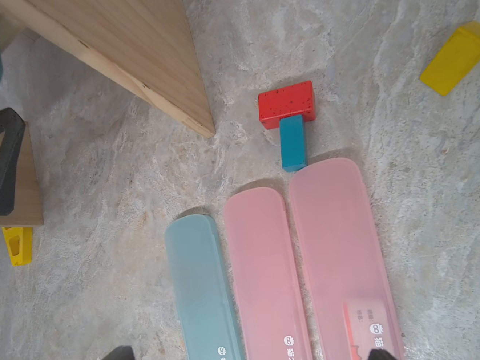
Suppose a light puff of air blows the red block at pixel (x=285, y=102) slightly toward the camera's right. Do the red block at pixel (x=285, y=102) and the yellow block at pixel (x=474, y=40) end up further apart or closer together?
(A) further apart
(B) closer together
B
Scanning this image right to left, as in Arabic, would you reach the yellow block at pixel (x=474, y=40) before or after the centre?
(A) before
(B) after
A
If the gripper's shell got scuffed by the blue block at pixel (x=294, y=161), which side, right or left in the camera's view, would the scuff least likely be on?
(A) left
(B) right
A
